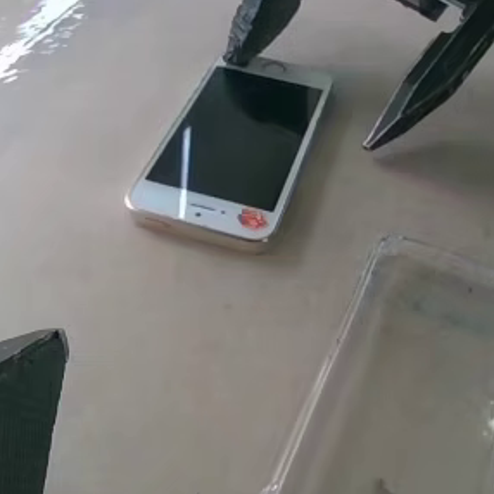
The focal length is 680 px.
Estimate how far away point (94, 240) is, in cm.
23.7
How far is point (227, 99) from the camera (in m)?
0.289
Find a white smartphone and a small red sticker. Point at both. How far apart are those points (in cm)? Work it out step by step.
White smartphone: pixel (216, 182), depth ≈ 25.5 cm
Small red sticker: pixel (251, 216), depth ≈ 24.5 cm
Gap in the image plane ≈ 1.9 cm
Depth gap = 25.5 - 24.5 = 1.0 cm
Distance = √(gap in the image plane² + depth gap²) = √(1.9² + 1.0²) = 2.1 cm
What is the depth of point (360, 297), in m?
0.230
